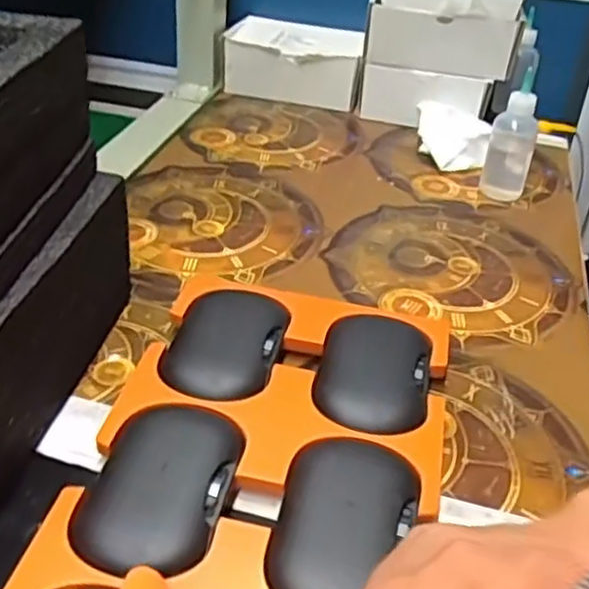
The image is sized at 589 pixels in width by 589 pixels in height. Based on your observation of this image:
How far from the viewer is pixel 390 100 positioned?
26.37 inches

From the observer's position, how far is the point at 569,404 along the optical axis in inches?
15.41

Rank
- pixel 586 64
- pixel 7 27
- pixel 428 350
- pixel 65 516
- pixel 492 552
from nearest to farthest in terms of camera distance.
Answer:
1. pixel 492 552
2. pixel 65 516
3. pixel 7 27
4. pixel 428 350
5. pixel 586 64

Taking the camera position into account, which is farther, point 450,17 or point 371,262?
point 450,17

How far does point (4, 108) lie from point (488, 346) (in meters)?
0.290

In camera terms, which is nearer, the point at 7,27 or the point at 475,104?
the point at 7,27

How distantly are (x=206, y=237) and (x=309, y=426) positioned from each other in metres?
0.201

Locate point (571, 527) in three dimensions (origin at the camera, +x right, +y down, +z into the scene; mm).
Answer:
(96, 81, 253)

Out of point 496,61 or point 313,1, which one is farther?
point 313,1

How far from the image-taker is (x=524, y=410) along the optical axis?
385 mm

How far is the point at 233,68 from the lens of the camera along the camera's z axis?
27.90 inches

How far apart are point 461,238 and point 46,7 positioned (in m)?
0.613

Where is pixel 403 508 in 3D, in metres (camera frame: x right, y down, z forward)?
(0.046, 0.090, 0.310)

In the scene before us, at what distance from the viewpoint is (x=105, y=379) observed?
0.385 m

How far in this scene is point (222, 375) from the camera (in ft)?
1.198

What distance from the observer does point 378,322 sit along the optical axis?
40.9 centimetres

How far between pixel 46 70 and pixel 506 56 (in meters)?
0.456

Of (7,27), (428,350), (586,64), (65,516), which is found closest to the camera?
(65,516)

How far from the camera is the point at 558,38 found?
71.8 cm

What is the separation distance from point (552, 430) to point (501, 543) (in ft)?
0.506

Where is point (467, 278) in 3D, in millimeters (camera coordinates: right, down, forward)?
(117, -11, 485)

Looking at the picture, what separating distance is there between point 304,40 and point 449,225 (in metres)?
0.289

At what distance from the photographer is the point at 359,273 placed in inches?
18.91
